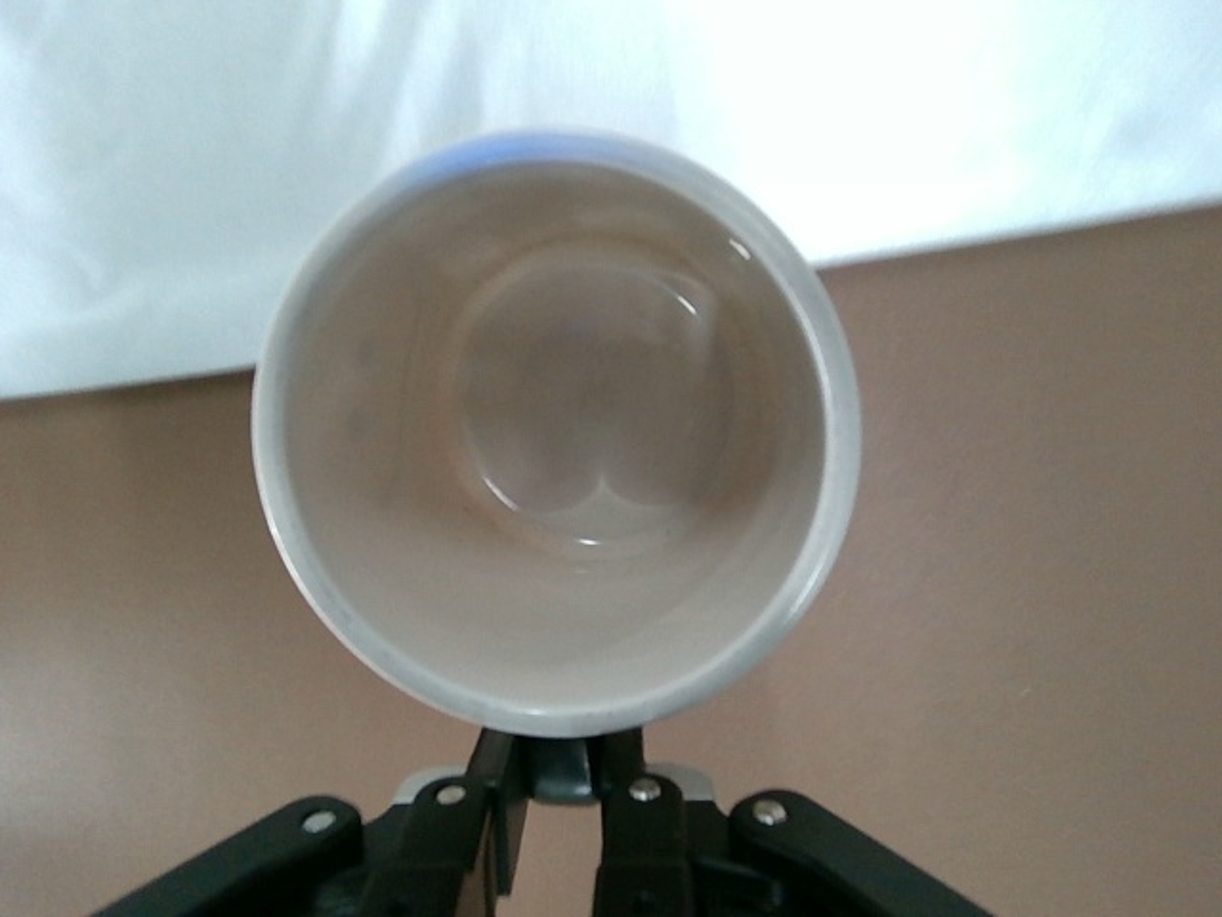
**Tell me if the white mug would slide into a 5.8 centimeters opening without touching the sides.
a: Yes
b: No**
b

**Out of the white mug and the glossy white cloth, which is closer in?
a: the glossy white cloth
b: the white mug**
b

